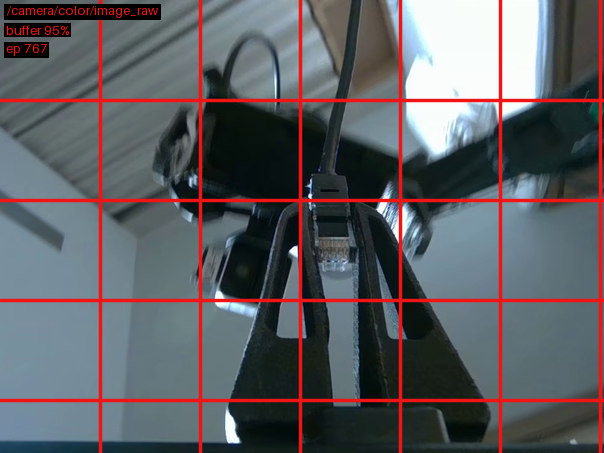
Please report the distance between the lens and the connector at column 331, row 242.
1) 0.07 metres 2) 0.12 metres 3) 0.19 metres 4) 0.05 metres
2

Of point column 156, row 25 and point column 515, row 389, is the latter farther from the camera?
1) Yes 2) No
2

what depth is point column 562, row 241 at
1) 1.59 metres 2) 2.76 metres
1

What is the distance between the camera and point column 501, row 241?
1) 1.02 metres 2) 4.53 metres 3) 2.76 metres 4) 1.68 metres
4

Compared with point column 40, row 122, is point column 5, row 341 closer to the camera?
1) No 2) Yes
2

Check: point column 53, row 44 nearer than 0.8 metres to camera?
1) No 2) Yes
1

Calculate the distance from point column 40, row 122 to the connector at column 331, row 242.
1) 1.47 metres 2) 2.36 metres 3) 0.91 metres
2

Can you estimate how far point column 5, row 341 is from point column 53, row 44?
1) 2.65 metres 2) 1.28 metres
2

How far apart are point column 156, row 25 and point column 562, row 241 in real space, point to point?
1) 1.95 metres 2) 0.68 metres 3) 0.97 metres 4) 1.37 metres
1

